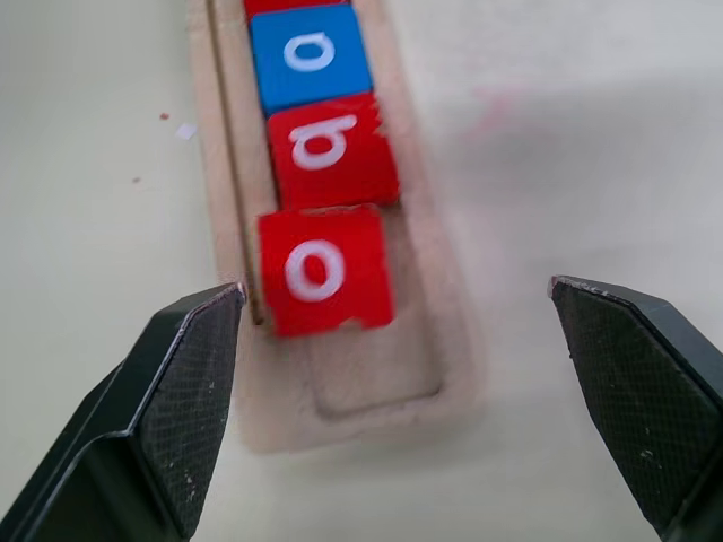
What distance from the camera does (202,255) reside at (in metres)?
0.120

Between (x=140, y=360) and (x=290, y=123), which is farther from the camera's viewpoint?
(x=290, y=123)

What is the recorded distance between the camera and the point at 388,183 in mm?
118

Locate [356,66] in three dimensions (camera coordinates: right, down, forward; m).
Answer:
(0.000, -0.059, 0.128)

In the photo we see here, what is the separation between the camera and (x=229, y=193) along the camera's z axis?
0.122m

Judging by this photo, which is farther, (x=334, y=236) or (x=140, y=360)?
(x=334, y=236)

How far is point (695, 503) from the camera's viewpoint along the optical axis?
0.061m

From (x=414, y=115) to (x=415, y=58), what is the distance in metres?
0.021

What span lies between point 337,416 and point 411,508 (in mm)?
27

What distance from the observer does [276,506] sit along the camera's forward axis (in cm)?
10.2

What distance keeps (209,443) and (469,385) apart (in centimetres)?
6.2

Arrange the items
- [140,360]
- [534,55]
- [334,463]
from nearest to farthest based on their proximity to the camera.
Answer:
[140,360]
[334,463]
[534,55]

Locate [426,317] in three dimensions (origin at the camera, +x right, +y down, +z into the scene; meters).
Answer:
(0.018, 0.012, 0.113)

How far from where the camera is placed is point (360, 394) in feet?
0.356

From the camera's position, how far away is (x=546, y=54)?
0.444ft

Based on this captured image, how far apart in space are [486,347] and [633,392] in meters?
0.040

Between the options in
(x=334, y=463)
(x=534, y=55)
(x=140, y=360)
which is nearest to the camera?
(x=140, y=360)

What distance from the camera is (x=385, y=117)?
12.8cm

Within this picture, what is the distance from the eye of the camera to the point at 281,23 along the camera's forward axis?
13.1 cm

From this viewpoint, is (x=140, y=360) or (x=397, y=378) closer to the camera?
(x=140, y=360)

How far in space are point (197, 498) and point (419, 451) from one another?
5.5 cm

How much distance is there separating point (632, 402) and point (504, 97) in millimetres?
94

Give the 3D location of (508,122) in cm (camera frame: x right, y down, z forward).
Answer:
(4.4, -4.3, 12.9)
